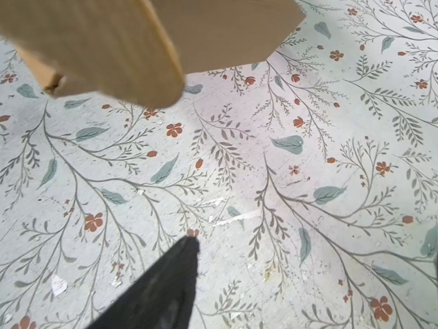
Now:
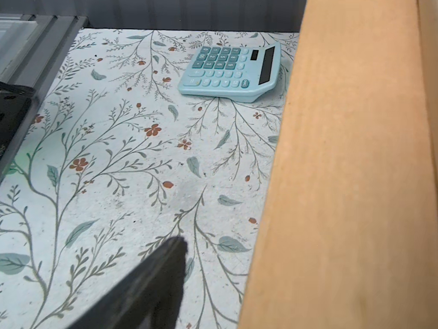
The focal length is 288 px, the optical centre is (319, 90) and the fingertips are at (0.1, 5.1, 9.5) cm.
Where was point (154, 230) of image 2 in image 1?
[4, 158]
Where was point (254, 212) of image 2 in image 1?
[105, 100]
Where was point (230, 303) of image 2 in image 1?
[101, 170]
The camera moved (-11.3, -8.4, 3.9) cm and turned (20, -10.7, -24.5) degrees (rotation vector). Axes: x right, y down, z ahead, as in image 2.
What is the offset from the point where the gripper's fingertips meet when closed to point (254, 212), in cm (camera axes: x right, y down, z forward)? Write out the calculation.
In image 1: (105, 100)
Lens distortion: small, but non-square pixels can throw off triangulation
Estimated depth ≈ 31.2 cm
Right of the camera ≈ -7.0 cm
Down from the camera ≈ 12.3 cm
Offset = (right, down, depth) - fingertips = (-7.0, 12.3, 31.2) - (0.1, 5.1, 9.5) = (-7.1, 7.2, 21.7) cm
Is that point where the fingertips would close? no
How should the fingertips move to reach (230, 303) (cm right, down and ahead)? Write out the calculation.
In image 1: (101, 170)
Lens distortion: small, but non-square pixels can throw off triangulation
Estimated depth ≈ 24.7 cm
Right of the camera ≈ -7.6 cm
Down from the camera ≈ 17.0 cm
Offset = (right, down, depth) - fingertips = (-7.6, 17.0, 24.7) - (0.1, 5.1, 9.5) = (-7.7, 11.9, 15.2) cm
Is that point where the fingertips would close? no
